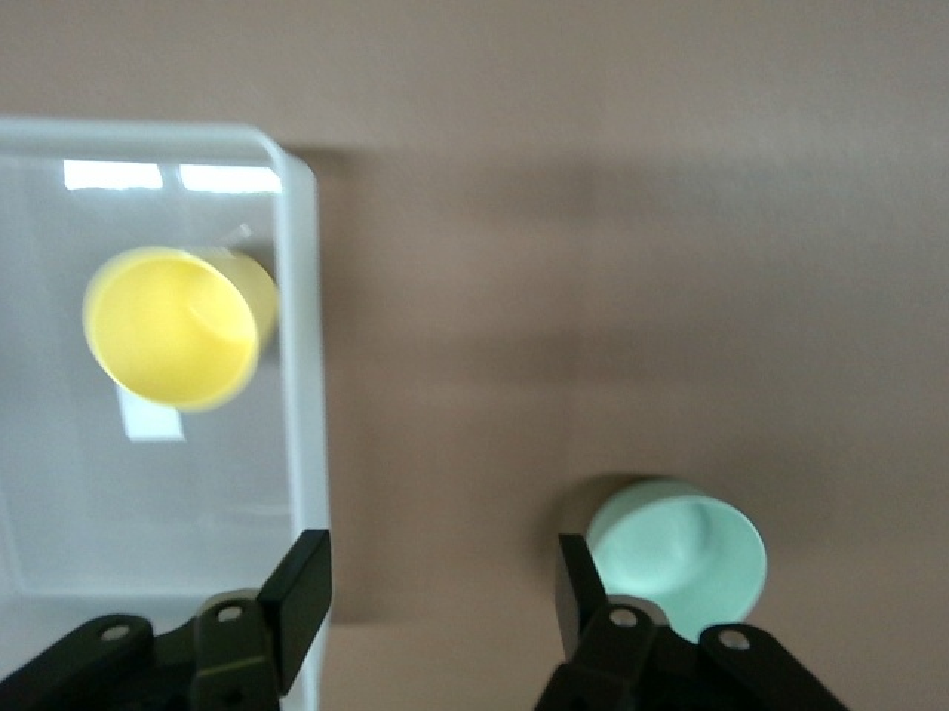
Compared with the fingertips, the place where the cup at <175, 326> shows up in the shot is higher.
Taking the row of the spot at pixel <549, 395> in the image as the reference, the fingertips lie below it.
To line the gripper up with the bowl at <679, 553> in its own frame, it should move 156 mm to the right and 99 mm down.
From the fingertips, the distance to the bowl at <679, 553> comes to 307 mm.
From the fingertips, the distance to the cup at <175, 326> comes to 231 mm.
